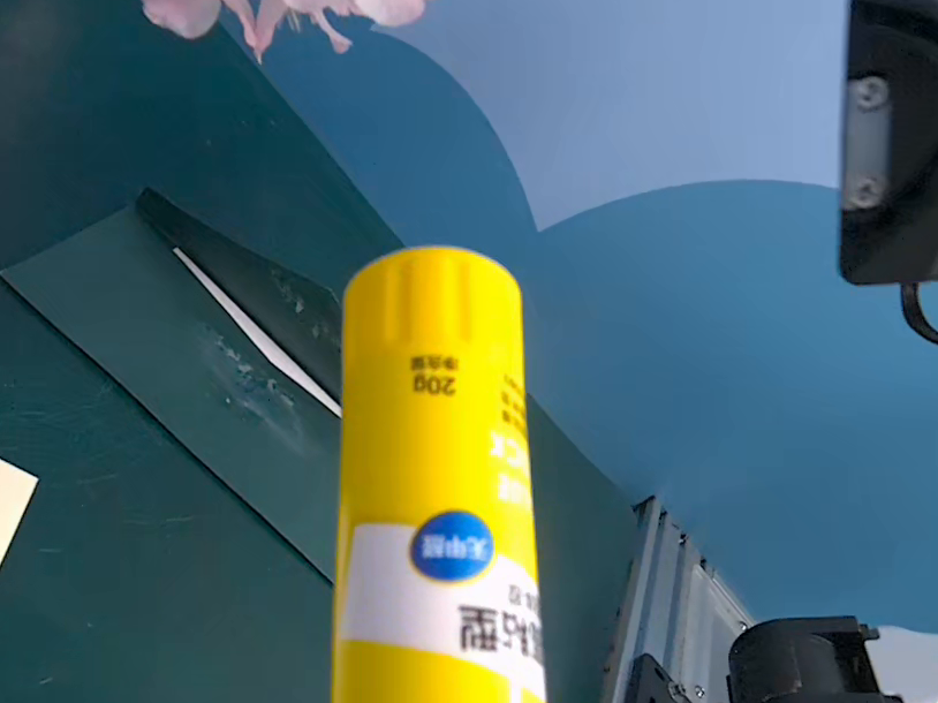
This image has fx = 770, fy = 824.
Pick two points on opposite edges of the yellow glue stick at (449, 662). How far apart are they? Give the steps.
Actual size ≈ 2.4 cm
Edges: (334, 665), (542, 660)
Size in the image = √((542 − 334)² + (665 − 660)²) = 208 px
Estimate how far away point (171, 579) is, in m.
0.318
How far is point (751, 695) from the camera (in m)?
0.408
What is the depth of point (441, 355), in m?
0.098
